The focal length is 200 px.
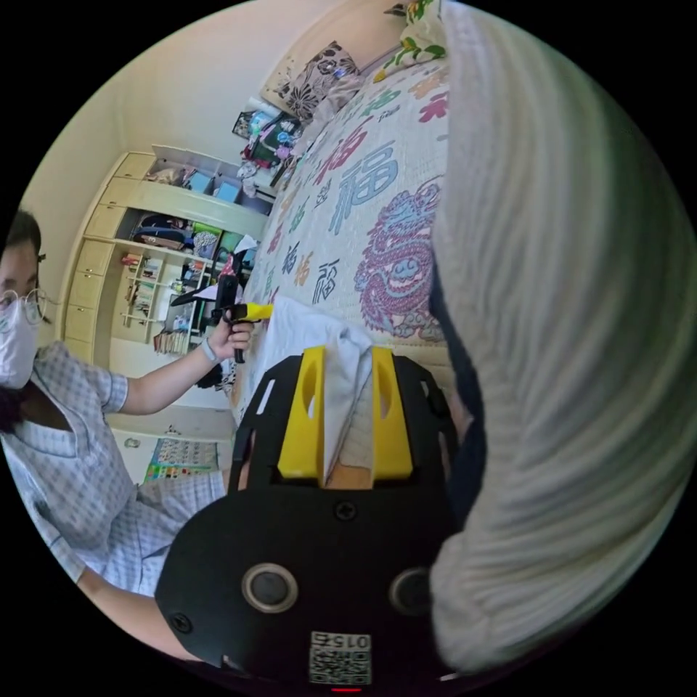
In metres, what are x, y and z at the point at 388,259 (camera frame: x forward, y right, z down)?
(0.158, 0.031, -0.079)

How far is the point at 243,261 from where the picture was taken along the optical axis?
1.193m

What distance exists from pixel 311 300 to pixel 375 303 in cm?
11.7

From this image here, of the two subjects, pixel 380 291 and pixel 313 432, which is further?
pixel 380 291

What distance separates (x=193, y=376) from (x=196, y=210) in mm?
2249

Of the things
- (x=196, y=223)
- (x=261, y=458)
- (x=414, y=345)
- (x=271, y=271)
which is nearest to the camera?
(x=261, y=458)

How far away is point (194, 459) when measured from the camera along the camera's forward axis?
1.349 m

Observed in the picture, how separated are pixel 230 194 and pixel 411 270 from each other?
2.821 meters

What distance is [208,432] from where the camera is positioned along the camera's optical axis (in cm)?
186.5

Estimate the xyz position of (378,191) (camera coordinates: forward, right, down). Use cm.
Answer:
(18.0, 3.1, -17.8)

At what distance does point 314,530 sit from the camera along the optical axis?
0.130 ft

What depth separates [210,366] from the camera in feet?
1.354

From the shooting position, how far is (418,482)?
0.055m

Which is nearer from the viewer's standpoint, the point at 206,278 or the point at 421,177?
the point at 421,177

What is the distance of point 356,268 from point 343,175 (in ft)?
0.702

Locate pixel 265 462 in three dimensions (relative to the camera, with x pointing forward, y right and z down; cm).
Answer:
(6.0, -2.9, 3.7)

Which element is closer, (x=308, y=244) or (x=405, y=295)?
(x=405, y=295)

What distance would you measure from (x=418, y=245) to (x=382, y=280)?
4.0cm

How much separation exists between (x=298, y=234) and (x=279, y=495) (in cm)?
41.7

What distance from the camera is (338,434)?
16.1cm

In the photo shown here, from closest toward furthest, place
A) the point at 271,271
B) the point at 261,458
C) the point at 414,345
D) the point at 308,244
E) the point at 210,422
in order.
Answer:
the point at 261,458 < the point at 414,345 < the point at 308,244 < the point at 271,271 < the point at 210,422

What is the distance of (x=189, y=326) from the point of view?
5.858ft

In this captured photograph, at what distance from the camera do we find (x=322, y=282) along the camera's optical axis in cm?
24.1
